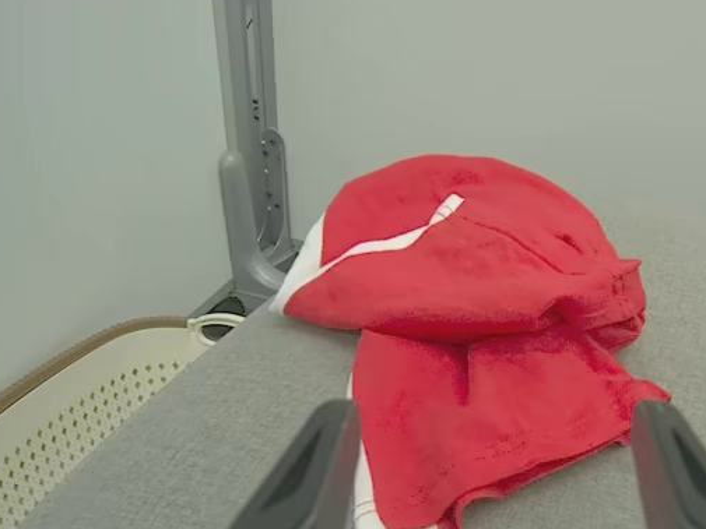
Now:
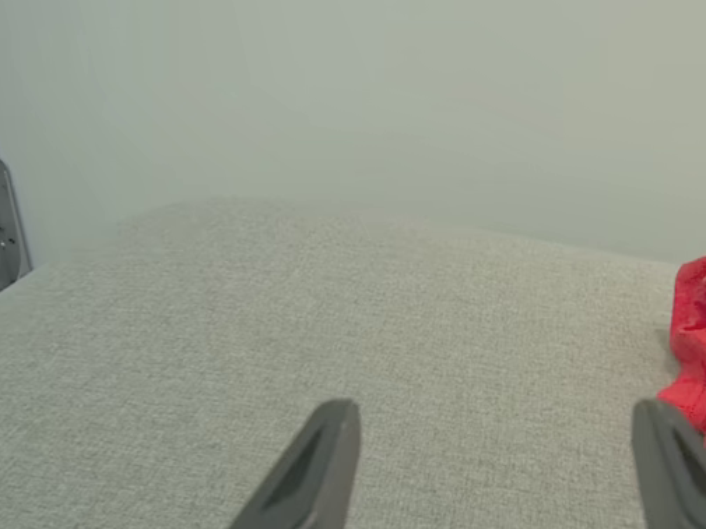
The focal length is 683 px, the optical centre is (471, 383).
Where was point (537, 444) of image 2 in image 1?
out of view
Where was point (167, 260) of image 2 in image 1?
hidden
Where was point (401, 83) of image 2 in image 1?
[651, 79]
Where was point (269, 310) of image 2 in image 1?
hidden
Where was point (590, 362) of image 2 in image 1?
out of view
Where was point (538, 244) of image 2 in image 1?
out of view
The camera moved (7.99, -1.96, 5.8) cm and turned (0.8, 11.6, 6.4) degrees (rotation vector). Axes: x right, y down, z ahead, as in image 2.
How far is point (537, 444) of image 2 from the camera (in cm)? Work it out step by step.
In image 1: out of view, so can't triangulate
Depth by eye ≈ 29.0 cm
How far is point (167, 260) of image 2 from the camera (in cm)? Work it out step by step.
In image 1: hidden, so can't triangulate
Depth by eye ≈ 40.3 cm
